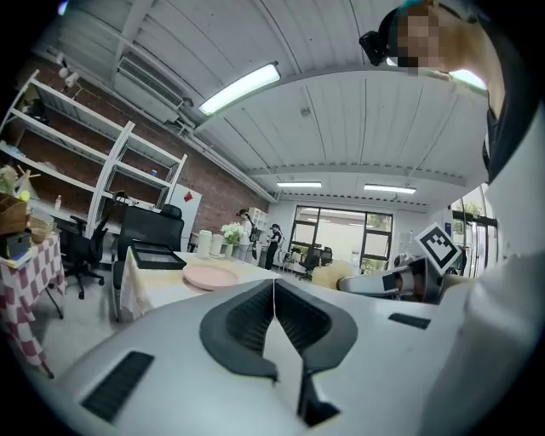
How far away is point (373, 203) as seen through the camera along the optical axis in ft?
11.787

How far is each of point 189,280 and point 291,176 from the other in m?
3.575

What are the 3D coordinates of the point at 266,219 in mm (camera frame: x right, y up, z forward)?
(-163, -101, 4695)

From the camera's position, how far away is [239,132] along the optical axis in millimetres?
2254

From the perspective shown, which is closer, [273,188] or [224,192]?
[224,192]

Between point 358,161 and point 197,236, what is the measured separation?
3667 millimetres

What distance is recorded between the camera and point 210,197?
3015 mm

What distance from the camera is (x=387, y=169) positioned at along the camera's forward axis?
2013mm

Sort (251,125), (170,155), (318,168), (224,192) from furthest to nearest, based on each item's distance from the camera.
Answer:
1. (224,192)
2. (318,168)
3. (251,125)
4. (170,155)

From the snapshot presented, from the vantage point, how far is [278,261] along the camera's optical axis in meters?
4.130

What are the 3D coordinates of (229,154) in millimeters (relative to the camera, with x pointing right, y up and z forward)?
(-1089, 1615, 3077)

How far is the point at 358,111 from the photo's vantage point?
1.268 meters

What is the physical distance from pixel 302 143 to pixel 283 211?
2979mm

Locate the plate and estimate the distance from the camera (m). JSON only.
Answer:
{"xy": [210, 276], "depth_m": 0.549}

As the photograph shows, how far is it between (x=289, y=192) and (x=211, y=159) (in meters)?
2.943

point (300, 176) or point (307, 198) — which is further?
point (307, 198)

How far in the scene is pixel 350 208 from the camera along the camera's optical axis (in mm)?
4111

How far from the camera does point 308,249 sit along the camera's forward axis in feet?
13.994
